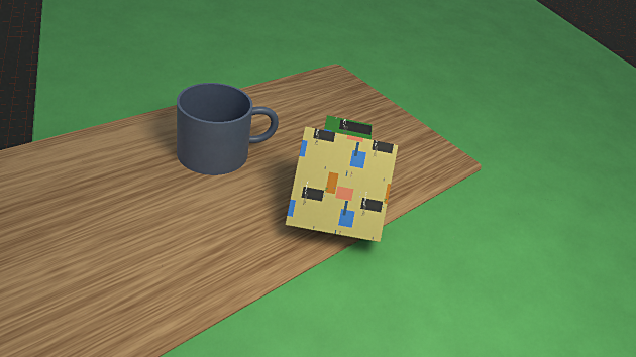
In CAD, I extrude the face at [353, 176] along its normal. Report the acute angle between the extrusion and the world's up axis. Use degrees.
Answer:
50°.
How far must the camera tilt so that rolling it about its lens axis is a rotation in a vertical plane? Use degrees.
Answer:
40°.
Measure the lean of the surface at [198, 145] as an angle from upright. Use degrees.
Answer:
0°.
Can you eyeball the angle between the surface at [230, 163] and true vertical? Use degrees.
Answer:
0°.
